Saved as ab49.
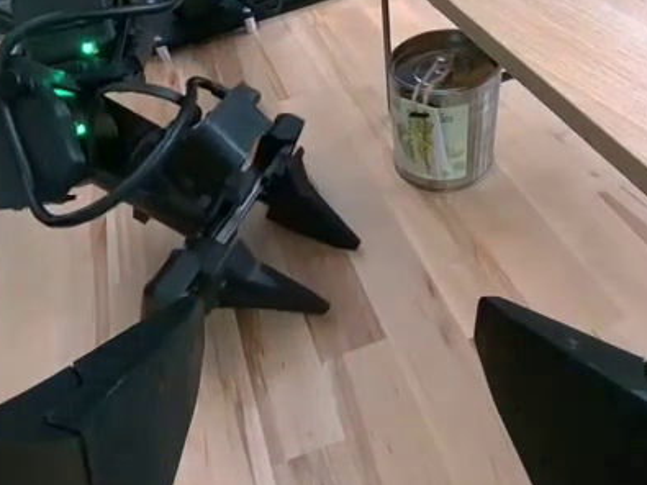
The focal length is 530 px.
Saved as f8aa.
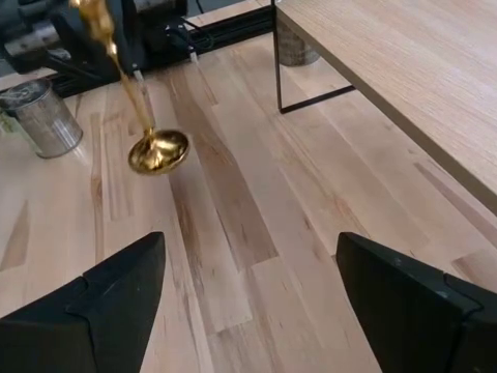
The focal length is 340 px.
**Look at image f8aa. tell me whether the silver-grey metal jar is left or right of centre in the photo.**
left

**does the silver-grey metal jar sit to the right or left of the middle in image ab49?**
right

